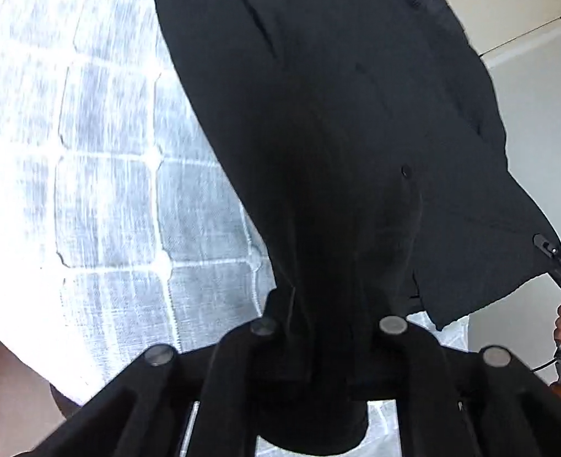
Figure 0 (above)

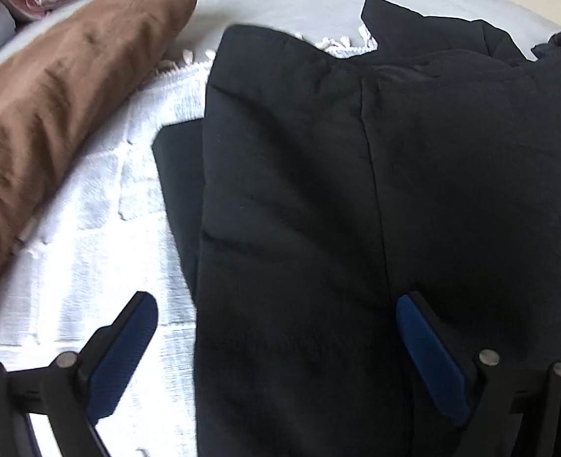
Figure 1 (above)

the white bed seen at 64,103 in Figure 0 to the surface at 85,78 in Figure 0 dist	1 inch
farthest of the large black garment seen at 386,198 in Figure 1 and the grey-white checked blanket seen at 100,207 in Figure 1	the grey-white checked blanket
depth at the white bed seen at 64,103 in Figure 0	6 inches
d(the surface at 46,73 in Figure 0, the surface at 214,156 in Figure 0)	5 inches
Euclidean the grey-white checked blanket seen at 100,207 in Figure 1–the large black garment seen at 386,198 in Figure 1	7 inches
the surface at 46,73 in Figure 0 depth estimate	6 inches
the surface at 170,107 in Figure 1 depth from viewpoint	9 inches
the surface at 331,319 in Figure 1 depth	4 inches
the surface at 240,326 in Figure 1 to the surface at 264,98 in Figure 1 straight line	5 inches
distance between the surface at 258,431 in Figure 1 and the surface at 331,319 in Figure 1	2 inches
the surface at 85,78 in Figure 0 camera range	6 inches
